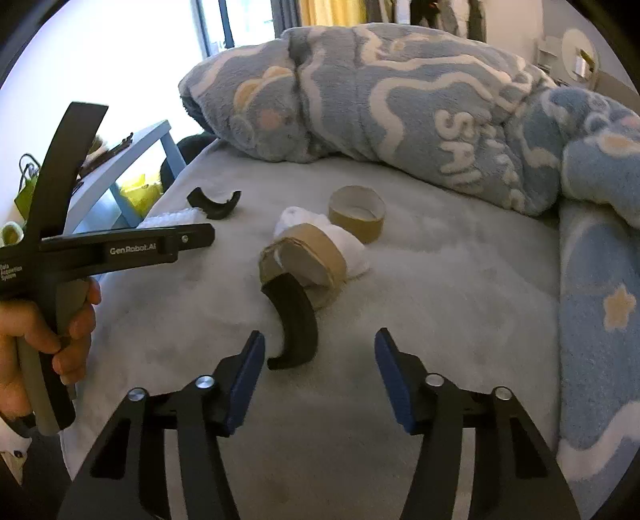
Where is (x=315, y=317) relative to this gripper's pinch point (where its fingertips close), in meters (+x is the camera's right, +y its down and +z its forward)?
(-0.003, -0.008, 0.015)

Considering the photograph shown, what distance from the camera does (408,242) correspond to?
18.7 centimetres

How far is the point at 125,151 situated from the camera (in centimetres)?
47.5

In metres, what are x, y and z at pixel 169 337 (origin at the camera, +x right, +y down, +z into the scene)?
(-0.096, 0.044, 0.132)

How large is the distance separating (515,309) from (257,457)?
188 millimetres

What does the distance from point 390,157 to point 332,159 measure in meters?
0.076

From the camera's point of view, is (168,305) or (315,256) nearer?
(315,256)

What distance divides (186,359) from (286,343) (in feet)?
0.209

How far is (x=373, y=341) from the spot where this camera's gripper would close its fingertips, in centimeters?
3.0

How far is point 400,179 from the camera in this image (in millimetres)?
245

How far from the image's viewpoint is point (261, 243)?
18.8cm

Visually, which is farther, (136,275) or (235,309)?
(136,275)

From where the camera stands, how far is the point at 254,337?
0.105 m

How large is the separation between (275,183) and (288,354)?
0.192 m

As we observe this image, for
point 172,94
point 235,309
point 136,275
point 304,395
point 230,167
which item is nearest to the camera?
point 304,395

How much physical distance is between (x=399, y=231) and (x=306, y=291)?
4.17 inches

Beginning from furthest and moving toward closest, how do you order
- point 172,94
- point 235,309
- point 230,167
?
point 172,94 → point 230,167 → point 235,309

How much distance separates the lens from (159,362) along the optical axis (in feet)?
0.397

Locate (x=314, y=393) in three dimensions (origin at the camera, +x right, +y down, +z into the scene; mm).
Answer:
(-2, 63, 113)

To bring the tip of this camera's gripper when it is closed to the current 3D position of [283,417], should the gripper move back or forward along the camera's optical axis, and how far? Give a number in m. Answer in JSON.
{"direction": "back", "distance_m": 0.024}

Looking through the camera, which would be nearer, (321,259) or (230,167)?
(321,259)

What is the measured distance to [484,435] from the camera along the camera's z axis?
0.171 feet

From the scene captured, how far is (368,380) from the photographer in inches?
4.60

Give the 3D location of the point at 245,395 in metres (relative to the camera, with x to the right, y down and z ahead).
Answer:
(-0.027, 0.046, 0.079)

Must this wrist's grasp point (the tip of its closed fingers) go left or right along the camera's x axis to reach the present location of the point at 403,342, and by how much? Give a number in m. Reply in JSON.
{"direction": "right", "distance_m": 0.047}

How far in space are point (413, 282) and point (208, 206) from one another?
188 millimetres

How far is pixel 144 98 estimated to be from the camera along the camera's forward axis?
0.925 metres
